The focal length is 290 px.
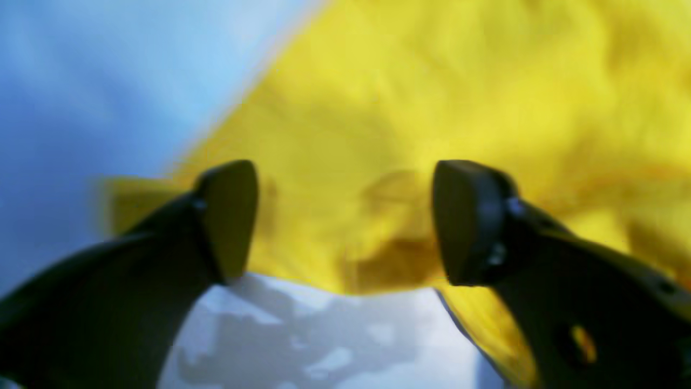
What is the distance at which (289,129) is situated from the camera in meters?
0.134

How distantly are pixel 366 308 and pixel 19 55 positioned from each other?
0.193m

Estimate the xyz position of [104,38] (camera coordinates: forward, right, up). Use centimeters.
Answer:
(12.8, -10.9, 7.1)

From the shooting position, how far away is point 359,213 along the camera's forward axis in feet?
0.454

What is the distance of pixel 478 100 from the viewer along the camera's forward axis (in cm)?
14.4

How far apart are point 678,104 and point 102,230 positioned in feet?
0.941

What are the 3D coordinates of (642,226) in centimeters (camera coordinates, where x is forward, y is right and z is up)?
(14.8, 14.9, -1.5)

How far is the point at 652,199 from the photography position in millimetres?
147

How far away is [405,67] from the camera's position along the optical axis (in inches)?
5.49

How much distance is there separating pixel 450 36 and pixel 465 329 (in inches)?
5.51

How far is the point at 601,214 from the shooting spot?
150 millimetres

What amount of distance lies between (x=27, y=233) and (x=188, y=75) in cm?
10.0

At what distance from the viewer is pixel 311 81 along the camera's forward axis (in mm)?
133

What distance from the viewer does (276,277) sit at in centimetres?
13.5

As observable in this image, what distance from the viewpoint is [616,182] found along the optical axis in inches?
5.87

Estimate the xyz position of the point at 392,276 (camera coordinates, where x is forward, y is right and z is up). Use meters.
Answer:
(0.138, 0.019, -0.037)

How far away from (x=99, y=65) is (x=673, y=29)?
10.75 inches

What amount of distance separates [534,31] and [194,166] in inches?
6.78
